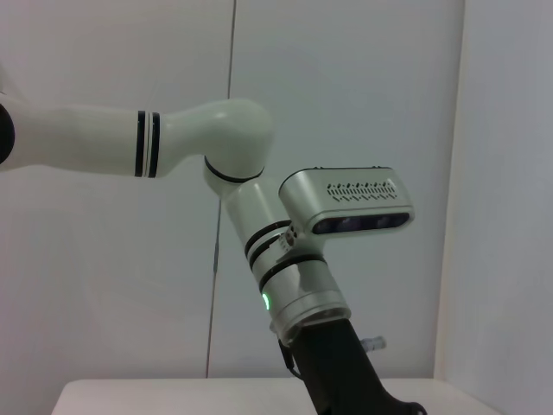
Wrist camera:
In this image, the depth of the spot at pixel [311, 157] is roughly 80.5 centimeters.
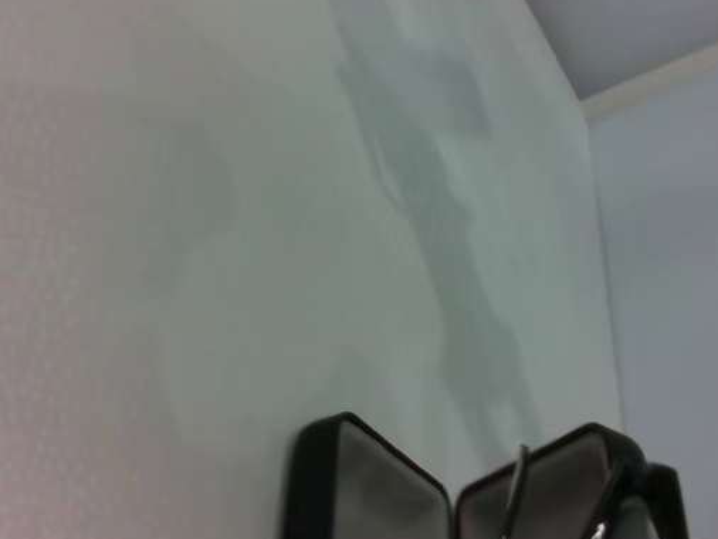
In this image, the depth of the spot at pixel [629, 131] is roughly 62.9 centimeters.
